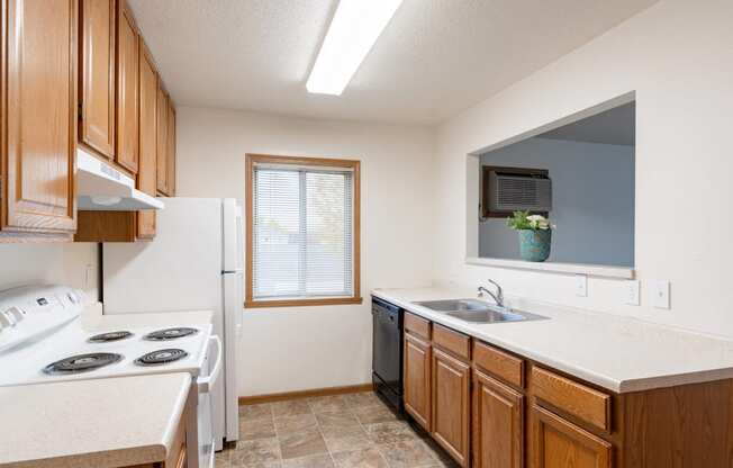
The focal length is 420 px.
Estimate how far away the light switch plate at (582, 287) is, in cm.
227.7
